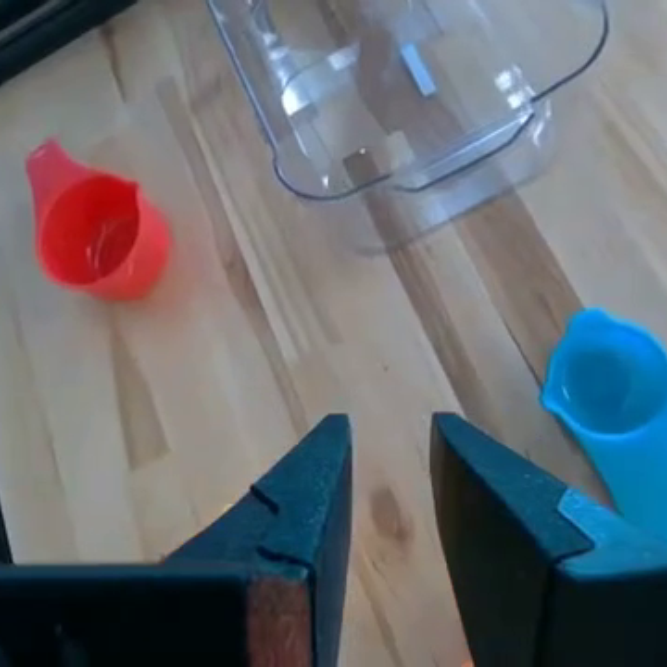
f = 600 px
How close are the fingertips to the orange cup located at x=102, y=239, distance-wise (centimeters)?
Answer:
38.6 cm
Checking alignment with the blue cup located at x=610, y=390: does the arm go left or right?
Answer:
right
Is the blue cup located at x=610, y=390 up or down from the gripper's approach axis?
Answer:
down
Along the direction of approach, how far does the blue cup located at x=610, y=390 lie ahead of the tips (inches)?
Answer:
7.6 in
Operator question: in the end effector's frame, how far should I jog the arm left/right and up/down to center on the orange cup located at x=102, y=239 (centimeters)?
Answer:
left by 18.5 cm; down by 3.2 cm
